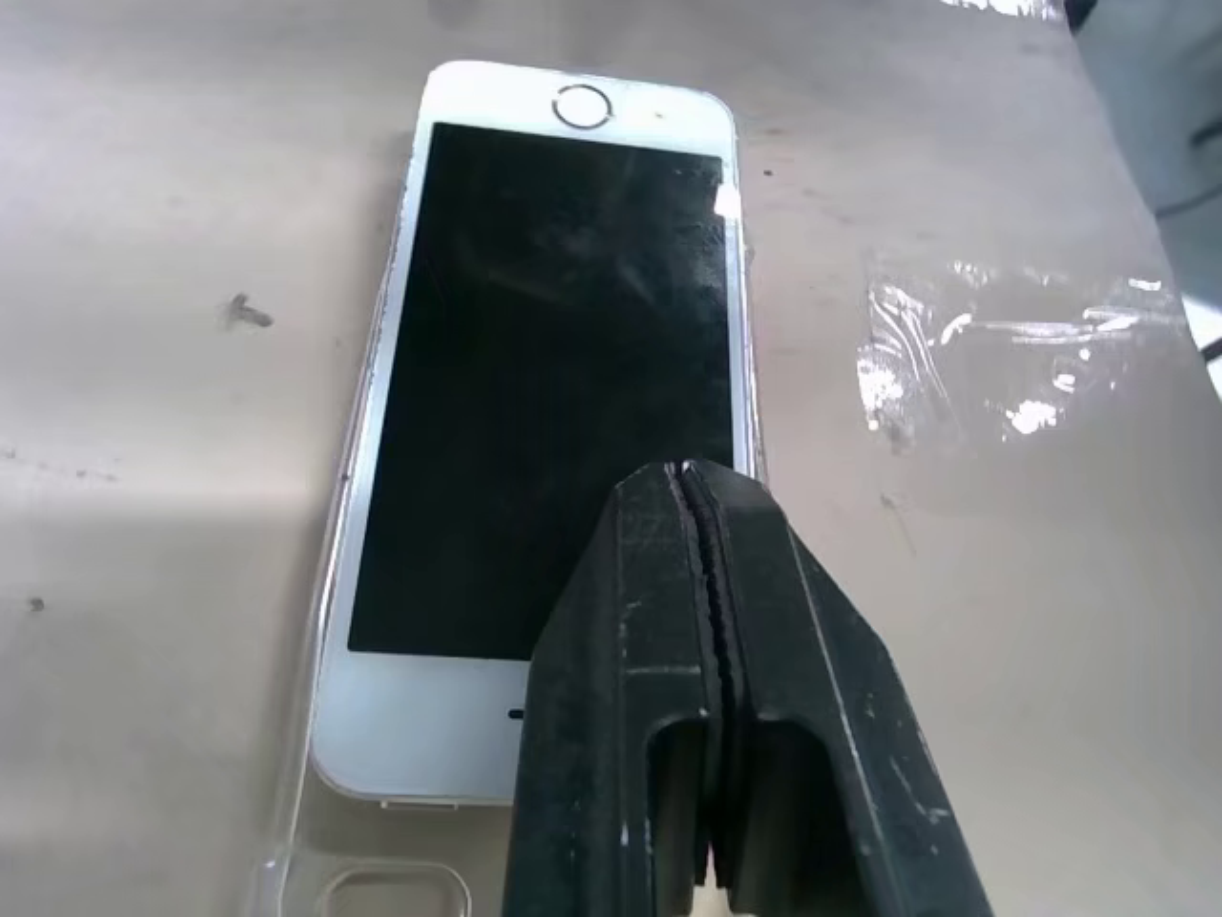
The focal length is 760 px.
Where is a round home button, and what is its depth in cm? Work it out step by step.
Pixel: (579, 106)
Opposite edges: (558, 95), (608, 119)
Apparent span = sqrt((608 - 558)**2 + (119 - 95)**2) = 55 px
True span ~ 1.0 cm
Depth = focal length * true span / apparent span = 760 * 1.0 / 55 = 13.8 cm
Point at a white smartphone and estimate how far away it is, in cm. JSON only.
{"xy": [562, 344], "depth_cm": 11.4}
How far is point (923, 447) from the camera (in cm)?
12.3
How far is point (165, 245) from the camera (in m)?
0.123
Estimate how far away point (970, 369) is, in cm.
13.3
